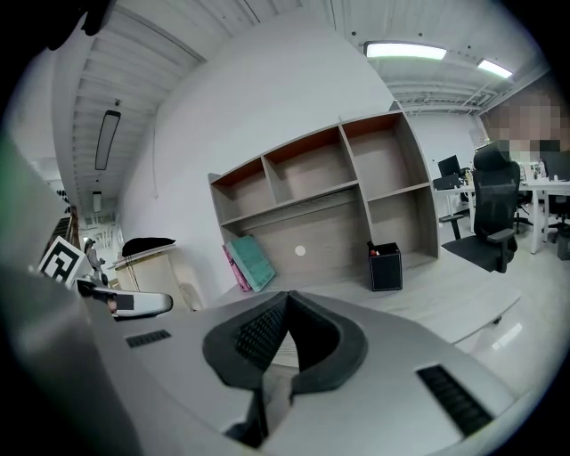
### Which one is more in the foreground, pixel (307, 195) or pixel (203, 150)?
Pixel (307, 195).

### Tell me: pixel (193, 218) or pixel (370, 164), which is nearer the camera?
Pixel (370, 164).

### is pixel (178, 191) further away than 2000 mm from cam
Answer yes or no.
No.

